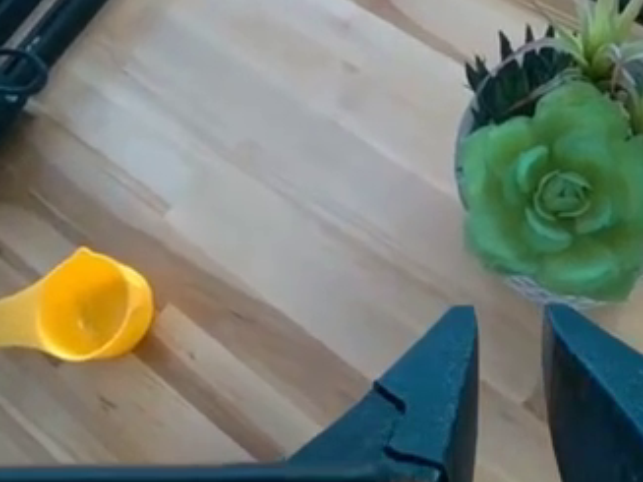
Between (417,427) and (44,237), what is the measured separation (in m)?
0.53

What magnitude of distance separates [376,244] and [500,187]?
0.607 feet

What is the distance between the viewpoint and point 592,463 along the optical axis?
0.07 metres

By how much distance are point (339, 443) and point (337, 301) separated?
0.40 meters

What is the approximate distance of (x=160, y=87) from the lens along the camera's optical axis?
547 mm

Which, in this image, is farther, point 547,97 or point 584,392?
point 547,97

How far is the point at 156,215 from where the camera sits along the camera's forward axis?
0.52m

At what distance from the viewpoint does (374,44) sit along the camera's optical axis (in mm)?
493

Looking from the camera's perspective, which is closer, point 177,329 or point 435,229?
point 435,229

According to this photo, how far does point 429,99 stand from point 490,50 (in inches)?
2.34

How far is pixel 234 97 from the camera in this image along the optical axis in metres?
0.52

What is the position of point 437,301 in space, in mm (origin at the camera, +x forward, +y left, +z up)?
(432, -80, -42)

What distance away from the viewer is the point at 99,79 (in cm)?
56.9

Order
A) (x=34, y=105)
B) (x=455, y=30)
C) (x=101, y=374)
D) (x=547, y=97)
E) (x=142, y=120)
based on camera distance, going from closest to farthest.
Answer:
1. (x=547, y=97)
2. (x=455, y=30)
3. (x=101, y=374)
4. (x=142, y=120)
5. (x=34, y=105)

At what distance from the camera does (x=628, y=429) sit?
0.06 m

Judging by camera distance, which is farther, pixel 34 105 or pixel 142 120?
pixel 34 105

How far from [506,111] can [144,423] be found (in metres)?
0.34

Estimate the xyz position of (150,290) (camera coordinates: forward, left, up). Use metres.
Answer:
(0.506, 0.122, -0.036)

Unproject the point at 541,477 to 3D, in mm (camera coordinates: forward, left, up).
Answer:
(385, -138, -149)

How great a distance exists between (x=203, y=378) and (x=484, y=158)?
0.927ft

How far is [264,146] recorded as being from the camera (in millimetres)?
504

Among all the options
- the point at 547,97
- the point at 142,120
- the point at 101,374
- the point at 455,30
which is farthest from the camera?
the point at 142,120

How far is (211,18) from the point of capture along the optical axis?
0.55 metres
